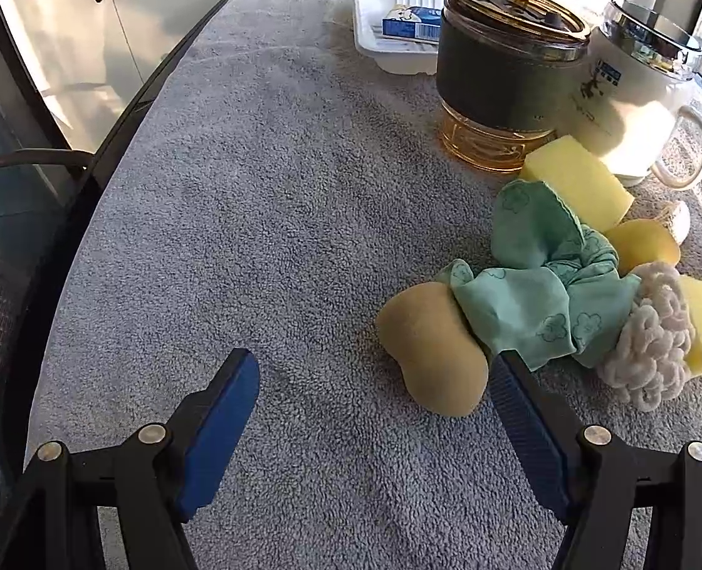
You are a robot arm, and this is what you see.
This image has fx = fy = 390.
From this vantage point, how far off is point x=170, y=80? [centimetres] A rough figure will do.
32

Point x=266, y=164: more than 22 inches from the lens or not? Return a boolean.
False

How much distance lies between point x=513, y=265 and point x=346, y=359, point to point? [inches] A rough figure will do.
3

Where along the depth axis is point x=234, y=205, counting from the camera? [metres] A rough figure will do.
0.22

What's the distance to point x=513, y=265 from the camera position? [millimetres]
167

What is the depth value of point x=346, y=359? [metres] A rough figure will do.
0.18

